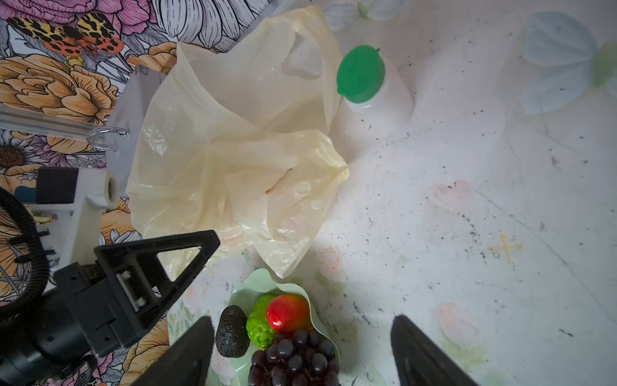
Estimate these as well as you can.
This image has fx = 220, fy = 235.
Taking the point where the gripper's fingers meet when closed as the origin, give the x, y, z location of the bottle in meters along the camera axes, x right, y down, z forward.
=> [0.063, -0.142, 0.091]
